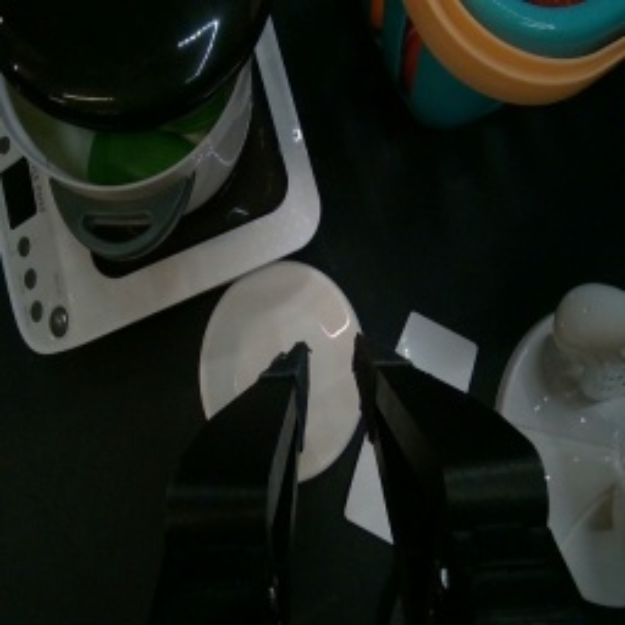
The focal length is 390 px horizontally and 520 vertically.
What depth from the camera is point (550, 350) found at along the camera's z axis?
0.231 m

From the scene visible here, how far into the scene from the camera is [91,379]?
0.224m

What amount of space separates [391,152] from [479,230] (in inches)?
2.72

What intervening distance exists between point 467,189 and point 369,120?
73 mm

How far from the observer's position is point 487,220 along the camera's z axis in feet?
0.821

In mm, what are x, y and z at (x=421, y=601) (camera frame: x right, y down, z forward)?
(27, 56, 97)

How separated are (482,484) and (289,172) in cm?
18.0

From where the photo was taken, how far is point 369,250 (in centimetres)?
24.3

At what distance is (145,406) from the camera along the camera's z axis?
0.223 metres

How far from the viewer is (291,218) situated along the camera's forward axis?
22.0 centimetres

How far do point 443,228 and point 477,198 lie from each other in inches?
1.14

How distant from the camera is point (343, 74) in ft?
0.856

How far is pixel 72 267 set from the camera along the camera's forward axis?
21.4cm

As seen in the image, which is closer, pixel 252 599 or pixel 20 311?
pixel 252 599

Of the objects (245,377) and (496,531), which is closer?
(496,531)

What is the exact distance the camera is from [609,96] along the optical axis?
269 millimetres

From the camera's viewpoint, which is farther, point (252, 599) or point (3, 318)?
point (3, 318)

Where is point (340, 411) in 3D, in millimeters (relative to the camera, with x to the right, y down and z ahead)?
(15, 44, 223)

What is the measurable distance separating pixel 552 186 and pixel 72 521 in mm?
336

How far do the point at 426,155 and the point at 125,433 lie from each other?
22.8cm

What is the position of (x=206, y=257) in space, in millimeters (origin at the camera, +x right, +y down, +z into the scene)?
(-61, -22, 217)
